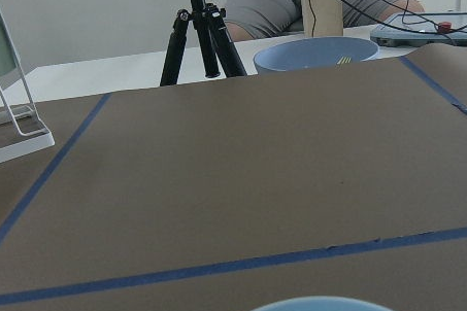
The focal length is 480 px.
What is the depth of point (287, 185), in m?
0.379
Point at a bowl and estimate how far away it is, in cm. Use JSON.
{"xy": [318, 50], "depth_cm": 83.2}
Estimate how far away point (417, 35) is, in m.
1.052
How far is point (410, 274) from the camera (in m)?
0.276
